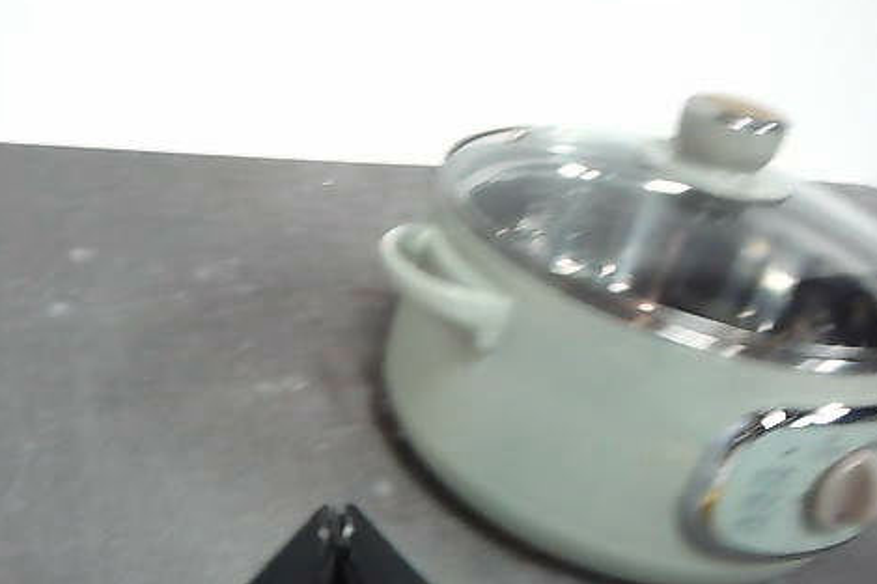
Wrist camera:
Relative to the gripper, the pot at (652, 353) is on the right.
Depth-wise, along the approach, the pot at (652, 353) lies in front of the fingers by 18.2cm.
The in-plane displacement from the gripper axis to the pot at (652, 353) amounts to 11.7cm to the right and 3.6cm down.
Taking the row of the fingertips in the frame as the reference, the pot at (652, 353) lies above it.
